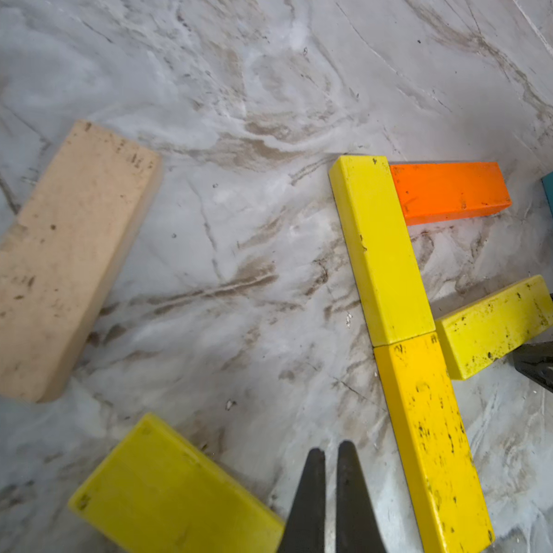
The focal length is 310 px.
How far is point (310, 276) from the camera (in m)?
0.146
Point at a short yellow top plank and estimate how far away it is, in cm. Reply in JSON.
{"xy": [489, 327], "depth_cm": 16.4}
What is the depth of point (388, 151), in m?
0.184
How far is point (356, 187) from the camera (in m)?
0.150
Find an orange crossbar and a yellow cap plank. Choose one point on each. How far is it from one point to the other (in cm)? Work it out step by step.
Orange crossbar: at (443, 191), depth ≈ 17.5 cm
Yellow cap plank: at (419, 392), depth ≈ 13.8 cm
Offset in the image plane ≈ 9.8 cm
Depth offset = 17.5 - 13.8 = 3.7 cm
Total distance = √(offset in the image plane² + depth offset²) = √(9.8² + 3.7²) = 10.5 cm
